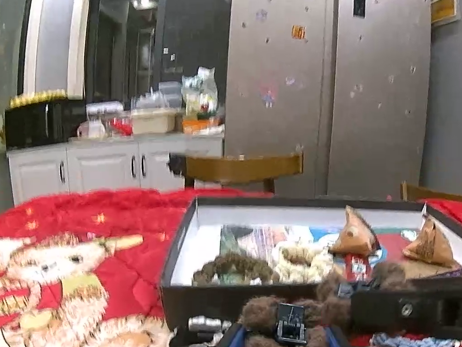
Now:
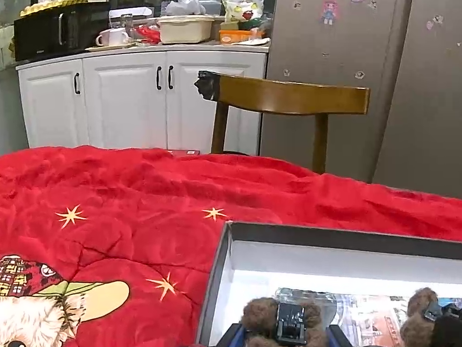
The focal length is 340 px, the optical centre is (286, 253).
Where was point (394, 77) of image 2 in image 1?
[328, 144]
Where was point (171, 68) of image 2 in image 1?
[143, 157]
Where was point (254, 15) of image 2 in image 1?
[210, 107]
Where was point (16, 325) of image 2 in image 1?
[75, 254]
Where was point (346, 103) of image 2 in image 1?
[286, 168]
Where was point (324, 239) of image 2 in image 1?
[245, 203]
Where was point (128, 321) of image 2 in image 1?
[144, 247]
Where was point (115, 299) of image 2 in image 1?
[136, 242]
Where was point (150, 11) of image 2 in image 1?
[122, 105]
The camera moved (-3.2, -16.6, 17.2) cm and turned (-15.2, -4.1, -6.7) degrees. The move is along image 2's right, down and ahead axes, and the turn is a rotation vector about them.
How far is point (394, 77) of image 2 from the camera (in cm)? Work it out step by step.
Match in image 1: (328, 144)
Lens distortion: too large to triangulate
Depth ≈ 105.1 cm
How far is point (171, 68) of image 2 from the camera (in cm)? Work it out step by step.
Match in image 1: (143, 157)
Lens distortion: too large to triangulate
Depth ≈ 131.3 cm
